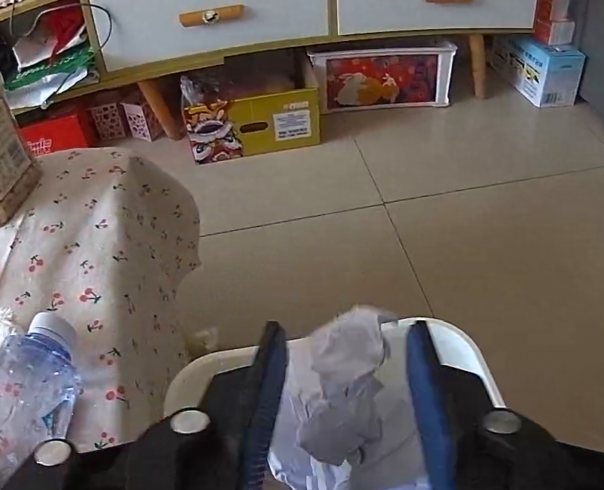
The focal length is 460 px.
What is the depth value of the spot at (16, 210)? Answer in m. Round it. Digits only.
0.37
How far away does the spot at (236, 170) sit from the point where this was shot? Answer in m. Round it. Digits only.
0.91
Work out how far the spot at (587, 48) is from the camera's viewpoint. Answer in m. Round it. Digits only.
0.92
What distance separates the spot at (453, 304) from the spot at (204, 278)? Answer in m. Round it. Digits only.
0.39
Which of the spot at (453, 304) and the spot at (326, 158) is at the front, depth-wise?
spot at (453, 304)
What's the depth to the spot at (30, 112)? Answer in m. Round it. Digits only.
0.91
Estimate the distance between the camera and the spot at (204, 278). Answer in m. Round it. Digits only.
0.72
